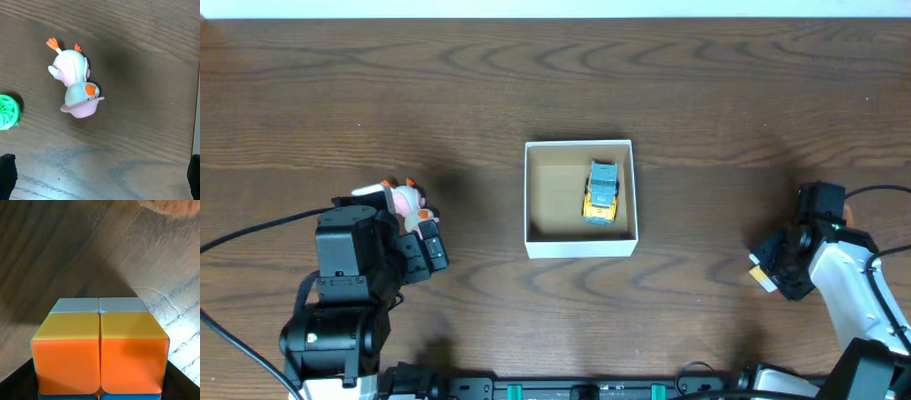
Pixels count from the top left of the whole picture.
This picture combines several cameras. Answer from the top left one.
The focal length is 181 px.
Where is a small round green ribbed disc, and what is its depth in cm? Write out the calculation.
Location: (1, 111)
Edges: (1, 94), (1, 130)
Size in the image = 130 - 94 = 36 px
True size ≈ 5.2 cm
Depth = focal length * true size / size in the image = 181 * 5.2 / 36 = 26.1 cm
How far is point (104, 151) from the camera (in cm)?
28.6
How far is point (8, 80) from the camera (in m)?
0.296
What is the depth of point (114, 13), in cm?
34.4
